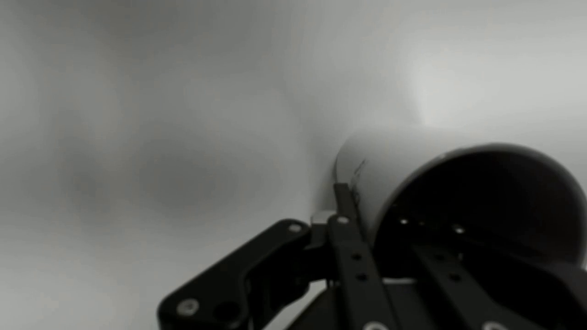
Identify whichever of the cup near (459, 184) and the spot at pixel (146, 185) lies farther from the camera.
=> The spot at pixel (146, 185)
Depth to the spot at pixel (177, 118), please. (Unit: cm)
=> 22.7 cm
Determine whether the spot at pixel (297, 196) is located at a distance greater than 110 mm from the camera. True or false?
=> True
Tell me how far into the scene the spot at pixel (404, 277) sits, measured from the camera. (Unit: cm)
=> 10.9 cm
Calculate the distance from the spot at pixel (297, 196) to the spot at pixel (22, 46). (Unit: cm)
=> 20.1 cm
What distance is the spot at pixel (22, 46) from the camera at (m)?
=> 0.211 m
